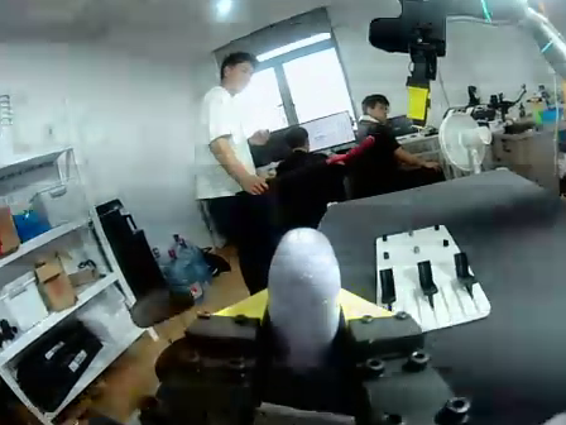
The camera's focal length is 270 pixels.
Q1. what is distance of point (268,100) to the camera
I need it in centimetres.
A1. Depth: 321.2 cm.

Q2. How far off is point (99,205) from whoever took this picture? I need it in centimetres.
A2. About 182.7 cm.

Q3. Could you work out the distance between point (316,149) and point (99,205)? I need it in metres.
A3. Just about 2.234 m.

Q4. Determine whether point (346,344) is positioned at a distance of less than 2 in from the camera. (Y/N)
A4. N

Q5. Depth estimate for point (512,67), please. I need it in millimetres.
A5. About 1779 mm.

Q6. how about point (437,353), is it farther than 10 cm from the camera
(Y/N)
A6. Y

